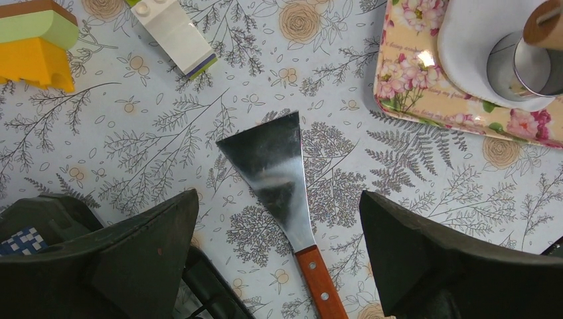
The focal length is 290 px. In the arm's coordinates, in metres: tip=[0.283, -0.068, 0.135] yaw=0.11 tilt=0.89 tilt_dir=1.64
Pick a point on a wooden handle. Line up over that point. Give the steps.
Wooden handle: at (323, 292)
Spot straight below the gripper: (274, 184)
Offset right in the image: about 0.045 m
Offset up in the image: about -0.099 m
Image right, in the arm's axes = (cos(yaw), sin(yaw)) = (cos(0.11), sin(0.11)) = (0.994, 0.110)
Image up, in the arm's axes = (-sin(yaw), cos(yaw)) = (-0.110, 0.994)
Move = offset right * image right + offset up * image up = 0.045 * (0.994, 0.110) + (-0.099) * (-0.110, 0.994) = (0.056, -0.093) m
Target = tip + move = (0.283, -0.068) + (0.056, -0.093) = (0.339, -0.161) m
Distance to move = sqrt(0.056^2 + (-0.093)^2) = 0.109 m
Lined up to begin with (within 0.02 m)? 0.109 >= 0.02, so no
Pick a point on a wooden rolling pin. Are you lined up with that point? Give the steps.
Wooden rolling pin: at (544, 23)
Spot straight below the gripper: (274, 184)
Offset right in the image: about 0.185 m
Offset up in the image: about 0.115 m
Image right, in the arm's axes = (cos(yaw), sin(yaw)) = (cos(0.11), sin(0.11)) = (0.994, 0.110)
Image up, in the arm's axes = (-sin(yaw), cos(yaw)) = (-0.110, 0.994)
Move = offset right * image right + offset up * image up = 0.185 * (0.994, 0.110) + 0.115 * (-0.110, 0.994) = (0.171, 0.135) m
Target = tip + move = (0.283, -0.068) + (0.171, 0.135) = (0.454, 0.067) m
Distance to move = sqrt(0.171^2 + 0.135^2) = 0.218 m
Lined up (within 0.02 m)? 0.218 >= 0.02, so no
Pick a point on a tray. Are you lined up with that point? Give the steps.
Tray: at (417, 96)
Spot straight below the gripper: (274, 184)
Offset right in the image: about 0.139 m
Offset up in the image: about 0.086 m
Image right, in the arm's axes = (cos(yaw), sin(yaw)) = (cos(0.11), sin(0.11)) = (0.994, 0.110)
Image up, in the arm's axes = (-sin(yaw), cos(yaw)) = (-0.110, 0.994)
Move = offset right * image right + offset up * image up = 0.139 * (0.994, 0.110) + 0.086 * (-0.110, 0.994) = (0.129, 0.101) m
Target = tip + move = (0.283, -0.068) + (0.129, 0.101) = (0.412, 0.033) m
Distance to move = sqrt(0.129^2 + 0.101^2) = 0.164 m
Lined up (within 0.02 m)? 0.164 >= 0.02, so no
